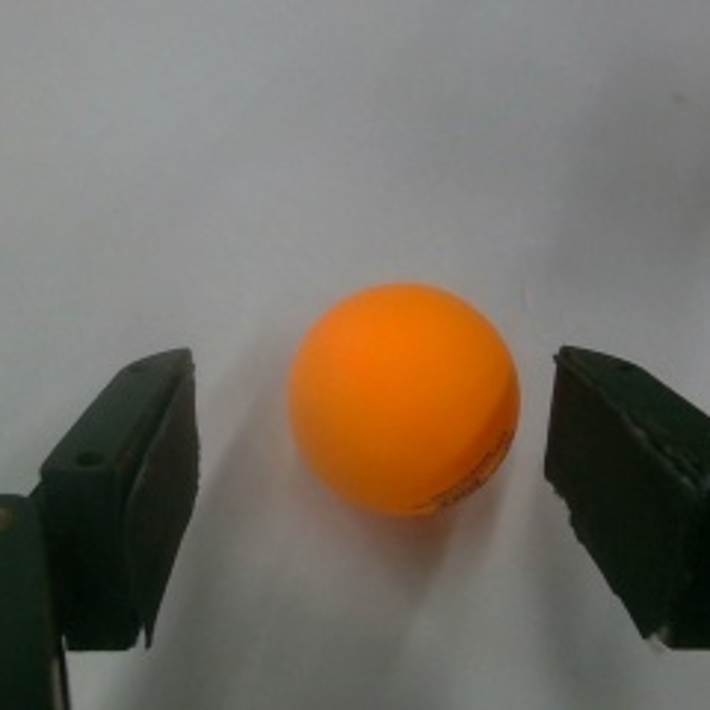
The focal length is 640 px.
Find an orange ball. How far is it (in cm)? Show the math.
Pixel: (403, 377)
Endpoints: (352, 296), (455, 502)
Size in the image = √((455 - 352)² + (502 - 296)²) = 230 px
True size ≈ 3.3 cm
Distance = focal length · true size / size in the image = 640 · 3.3 / 230 = 9.2 cm
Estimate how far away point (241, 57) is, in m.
0.203
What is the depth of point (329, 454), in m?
0.090
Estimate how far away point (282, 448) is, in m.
0.130
